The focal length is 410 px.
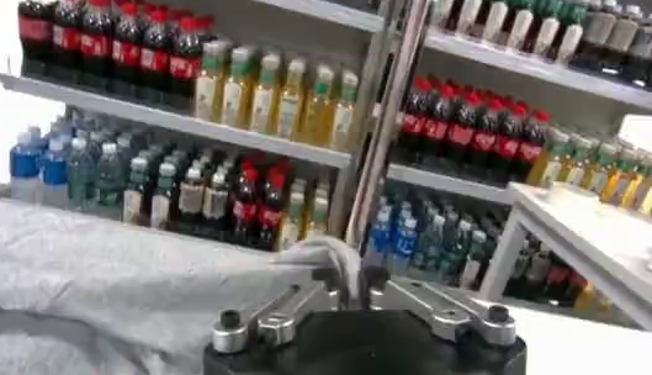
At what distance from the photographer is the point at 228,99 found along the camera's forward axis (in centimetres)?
106.9

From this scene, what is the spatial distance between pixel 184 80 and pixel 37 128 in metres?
0.460

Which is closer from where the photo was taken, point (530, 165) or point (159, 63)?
point (159, 63)

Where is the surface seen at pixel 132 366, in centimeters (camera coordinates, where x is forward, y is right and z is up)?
(23.0, -10.8, -10.0)

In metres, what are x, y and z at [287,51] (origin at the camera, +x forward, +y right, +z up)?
(1.369, -0.126, 0.454)

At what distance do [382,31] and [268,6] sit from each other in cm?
47.1

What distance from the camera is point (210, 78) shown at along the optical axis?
3.450 feet

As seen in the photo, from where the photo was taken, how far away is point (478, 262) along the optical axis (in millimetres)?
1217

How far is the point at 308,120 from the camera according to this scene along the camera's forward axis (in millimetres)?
1098

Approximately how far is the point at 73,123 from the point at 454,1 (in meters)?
1.175

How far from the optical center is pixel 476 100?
3.664 feet

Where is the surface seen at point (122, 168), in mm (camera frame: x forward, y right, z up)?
(1125, -552, 52)

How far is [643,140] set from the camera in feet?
4.667

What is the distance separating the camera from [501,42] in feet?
3.564

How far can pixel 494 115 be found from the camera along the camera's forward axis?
111.6cm

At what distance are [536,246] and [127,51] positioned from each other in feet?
4.214

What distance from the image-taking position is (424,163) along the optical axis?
114.5 cm

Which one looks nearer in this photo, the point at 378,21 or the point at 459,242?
the point at 378,21

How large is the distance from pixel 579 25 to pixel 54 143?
1.442 metres

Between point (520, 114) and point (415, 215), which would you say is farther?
point (415, 215)

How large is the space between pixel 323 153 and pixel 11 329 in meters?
0.889
